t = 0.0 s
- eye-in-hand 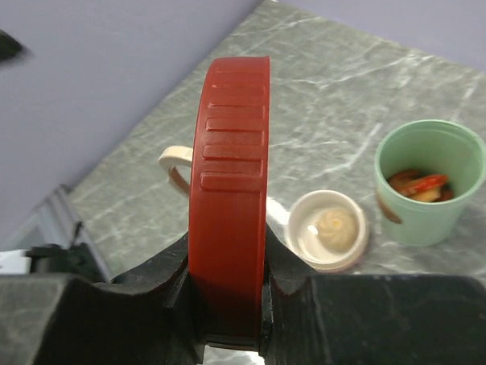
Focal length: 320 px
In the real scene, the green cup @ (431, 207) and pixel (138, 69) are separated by 671mm, point to point.
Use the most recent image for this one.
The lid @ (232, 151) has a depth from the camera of 83mm.
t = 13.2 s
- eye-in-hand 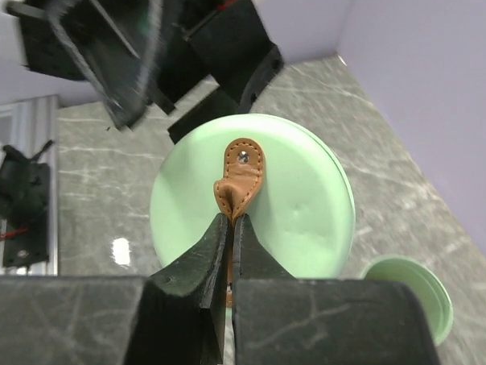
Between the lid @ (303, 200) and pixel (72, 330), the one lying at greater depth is the lid @ (303, 200).
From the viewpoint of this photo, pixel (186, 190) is 162mm away.
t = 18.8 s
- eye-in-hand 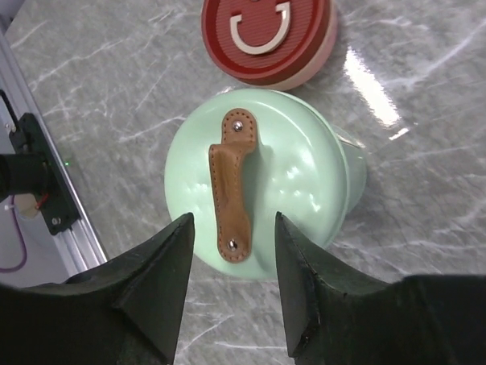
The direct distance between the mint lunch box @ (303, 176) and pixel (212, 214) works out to 57mm.
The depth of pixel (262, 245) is 168mm.
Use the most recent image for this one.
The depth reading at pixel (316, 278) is 75mm.
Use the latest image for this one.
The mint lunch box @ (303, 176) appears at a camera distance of 156mm.
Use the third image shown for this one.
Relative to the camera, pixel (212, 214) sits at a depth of 179mm.
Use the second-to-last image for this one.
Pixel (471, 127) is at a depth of 531mm.
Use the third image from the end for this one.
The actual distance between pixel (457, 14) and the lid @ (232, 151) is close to 584mm.
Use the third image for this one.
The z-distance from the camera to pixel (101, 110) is 450mm.
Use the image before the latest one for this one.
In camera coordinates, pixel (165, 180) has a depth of 167mm.
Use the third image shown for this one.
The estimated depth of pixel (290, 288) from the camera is 96mm.
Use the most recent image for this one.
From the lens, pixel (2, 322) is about 39mm away.
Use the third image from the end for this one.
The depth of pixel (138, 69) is 736mm.
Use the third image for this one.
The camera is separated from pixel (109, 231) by 459mm.
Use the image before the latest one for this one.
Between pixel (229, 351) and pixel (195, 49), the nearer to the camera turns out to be pixel (229, 351).
